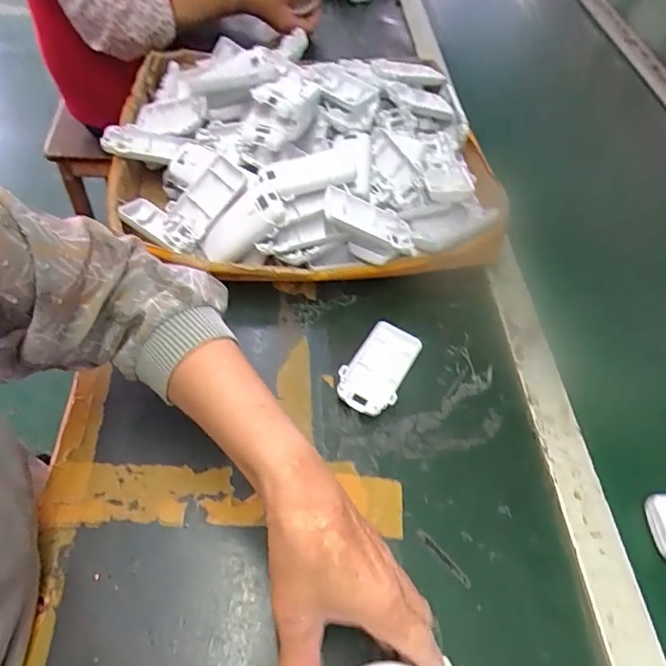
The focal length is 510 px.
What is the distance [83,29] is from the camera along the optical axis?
715 mm

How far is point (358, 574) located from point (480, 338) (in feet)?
0.97

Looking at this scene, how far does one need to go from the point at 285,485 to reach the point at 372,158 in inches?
15.47

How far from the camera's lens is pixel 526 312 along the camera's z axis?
0.51 meters

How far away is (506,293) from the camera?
0.52m

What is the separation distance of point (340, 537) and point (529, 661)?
185 millimetres

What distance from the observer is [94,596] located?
34.6 cm

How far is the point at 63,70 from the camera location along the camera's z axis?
0.80 m

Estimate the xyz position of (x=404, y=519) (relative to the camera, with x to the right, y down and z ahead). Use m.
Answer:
(0.056, 0.146, 0.400)

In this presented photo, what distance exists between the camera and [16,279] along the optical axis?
0.910ft

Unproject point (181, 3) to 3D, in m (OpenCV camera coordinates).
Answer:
(-0.230, -0.501, 0.778)

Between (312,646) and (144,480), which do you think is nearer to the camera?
(312,646)

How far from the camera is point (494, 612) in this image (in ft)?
1.21

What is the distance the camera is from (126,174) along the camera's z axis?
0.53 m

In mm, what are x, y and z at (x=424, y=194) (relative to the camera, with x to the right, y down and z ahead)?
(95, -144, 536)

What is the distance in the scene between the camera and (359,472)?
0.42 meters

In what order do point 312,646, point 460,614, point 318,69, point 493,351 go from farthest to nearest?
point 318,69 → point 493,351 → point 460,614 → point 312,646

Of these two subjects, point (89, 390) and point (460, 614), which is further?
point (89, 390)

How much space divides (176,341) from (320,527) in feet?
0.49

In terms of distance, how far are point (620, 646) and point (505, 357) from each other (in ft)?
0.79

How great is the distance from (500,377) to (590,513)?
0.14m

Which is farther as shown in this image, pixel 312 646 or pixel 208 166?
pixel 208 166

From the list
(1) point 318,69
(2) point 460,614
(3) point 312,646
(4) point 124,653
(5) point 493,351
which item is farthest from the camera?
(1) point 318,69
